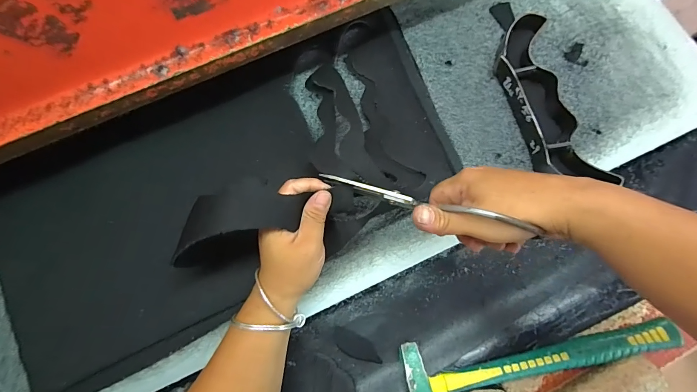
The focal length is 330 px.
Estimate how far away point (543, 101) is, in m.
0.394
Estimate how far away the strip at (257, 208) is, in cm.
31.8
